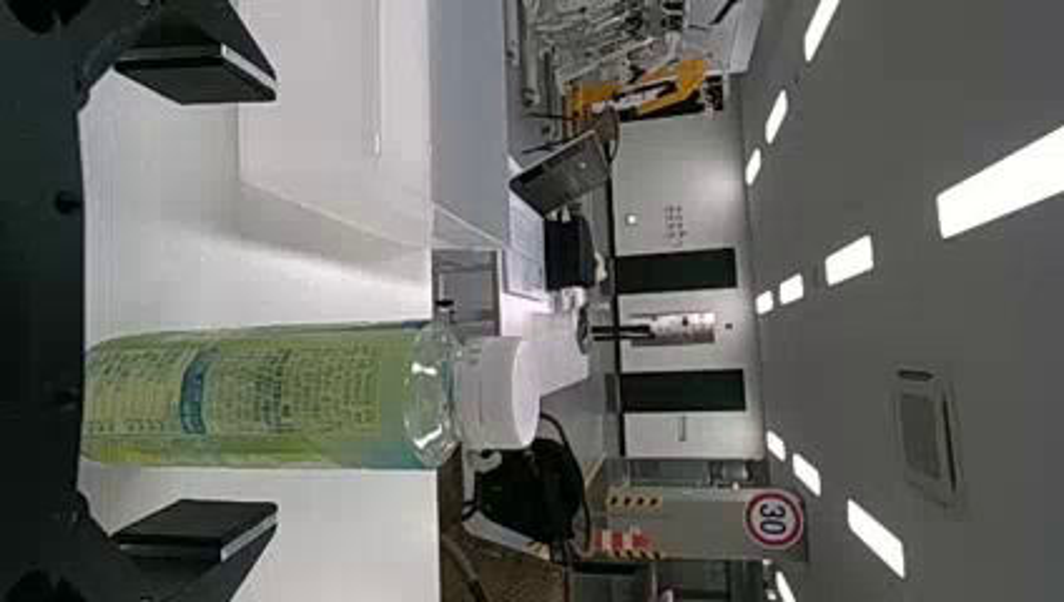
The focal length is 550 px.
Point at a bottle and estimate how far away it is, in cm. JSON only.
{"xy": [367, 395], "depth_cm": 17.5}
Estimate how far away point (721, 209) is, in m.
6.862
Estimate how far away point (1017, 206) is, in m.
2.542
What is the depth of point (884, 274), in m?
3.915
